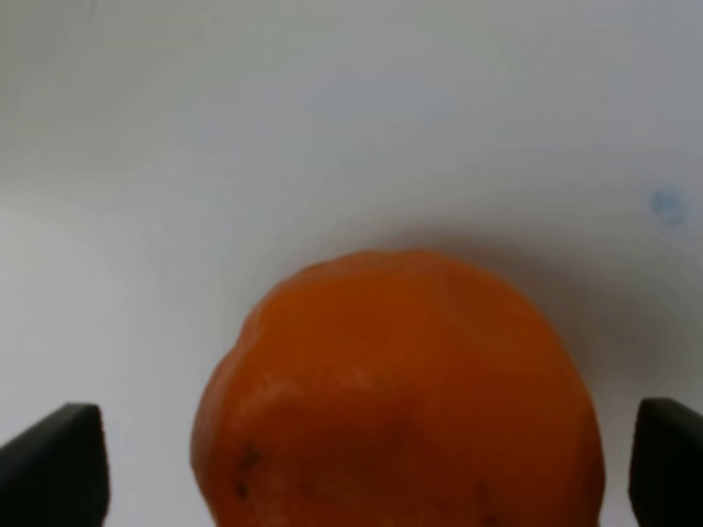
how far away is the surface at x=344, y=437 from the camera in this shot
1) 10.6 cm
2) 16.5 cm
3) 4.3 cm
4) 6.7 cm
1
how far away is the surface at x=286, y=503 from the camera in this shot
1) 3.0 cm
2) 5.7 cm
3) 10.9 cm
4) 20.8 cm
3
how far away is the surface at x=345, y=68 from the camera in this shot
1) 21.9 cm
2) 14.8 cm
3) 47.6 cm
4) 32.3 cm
2
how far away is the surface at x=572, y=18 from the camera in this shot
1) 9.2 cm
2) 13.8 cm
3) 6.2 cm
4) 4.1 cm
2
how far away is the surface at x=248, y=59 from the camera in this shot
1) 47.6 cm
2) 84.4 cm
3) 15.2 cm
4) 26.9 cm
3
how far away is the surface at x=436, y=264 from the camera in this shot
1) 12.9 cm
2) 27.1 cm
1
